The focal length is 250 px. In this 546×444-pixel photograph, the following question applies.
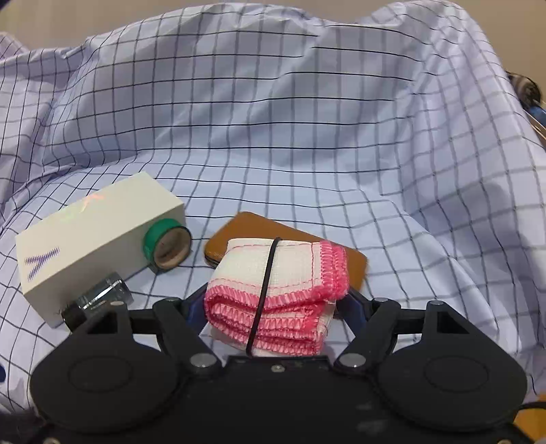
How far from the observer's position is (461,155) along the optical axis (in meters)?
0.245

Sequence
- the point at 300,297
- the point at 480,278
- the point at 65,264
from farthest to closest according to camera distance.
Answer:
the point at 480,278, the point at 65,264, the point at 300,297

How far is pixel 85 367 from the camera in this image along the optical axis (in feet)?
0.135

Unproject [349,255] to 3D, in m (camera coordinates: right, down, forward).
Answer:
(0.067, 0.031, 0.241)

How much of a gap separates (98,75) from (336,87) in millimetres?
376

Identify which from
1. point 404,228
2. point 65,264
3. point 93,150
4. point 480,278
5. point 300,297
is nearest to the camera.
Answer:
point 300,297

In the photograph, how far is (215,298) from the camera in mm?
108

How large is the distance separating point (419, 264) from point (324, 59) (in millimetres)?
305

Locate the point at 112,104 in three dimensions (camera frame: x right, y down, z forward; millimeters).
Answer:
(-267, -191, 309)

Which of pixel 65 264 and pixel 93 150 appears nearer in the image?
pixel 65 264

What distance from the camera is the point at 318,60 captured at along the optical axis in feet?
1.029

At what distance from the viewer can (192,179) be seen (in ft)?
1.167

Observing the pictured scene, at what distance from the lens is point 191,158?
1.299 feet

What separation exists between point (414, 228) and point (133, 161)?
44.2 centimetres

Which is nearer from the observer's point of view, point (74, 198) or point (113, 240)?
point (113, 240)

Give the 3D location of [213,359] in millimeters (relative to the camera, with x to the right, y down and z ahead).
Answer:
(-16, 33, 55)

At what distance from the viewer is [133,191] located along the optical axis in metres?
0.234

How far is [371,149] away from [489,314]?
0.943 feet

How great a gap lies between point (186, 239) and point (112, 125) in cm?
27.6

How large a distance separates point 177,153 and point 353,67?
316mm

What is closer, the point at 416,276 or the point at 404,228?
the point at 416,276

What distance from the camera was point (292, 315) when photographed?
4.07 inches

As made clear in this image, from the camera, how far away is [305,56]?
31.3 cm
